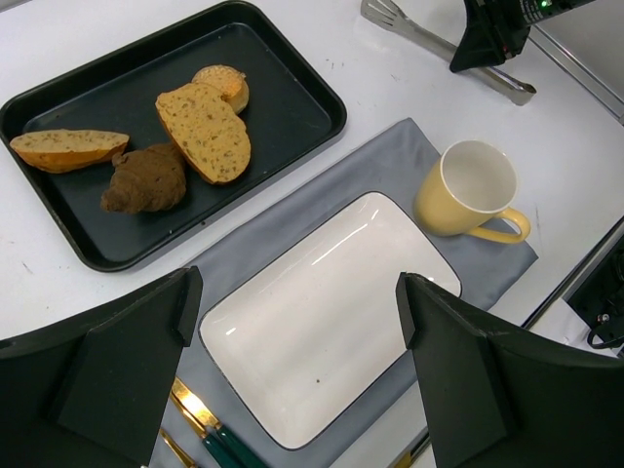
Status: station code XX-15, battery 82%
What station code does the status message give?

The station code is XX-15.

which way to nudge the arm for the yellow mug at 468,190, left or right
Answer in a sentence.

To line up with the yellow mug at 468,190, the gripper must shift right.

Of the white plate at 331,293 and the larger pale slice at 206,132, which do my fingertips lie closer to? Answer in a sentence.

Of the white plate at 331,293 and the larger pale slice at 206,132, the one the claw is nearest to is the white plate.

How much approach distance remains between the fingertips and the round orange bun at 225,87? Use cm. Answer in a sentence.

The forward distance from the fingertips along the gripper's pointing direction to the round orange bun at 225,87 is 32.8 centimetres.

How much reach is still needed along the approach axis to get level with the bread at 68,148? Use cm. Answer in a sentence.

Along where the gripper points, the separation between its tips and the bread at 68,148 is 23.5 centimetres.

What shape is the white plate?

It is a rectangle with rounded corners.

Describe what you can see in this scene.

A white table is set with a dark tray of bread pieces, and a grey cloth holding a white plate and a yellow mug. Gold and green cutlery lies near the bottom, and metal tongs are near the top right. Two dark gripper fingers reach in from the bottom of the view.

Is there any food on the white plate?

No, the white plate has no food on it.

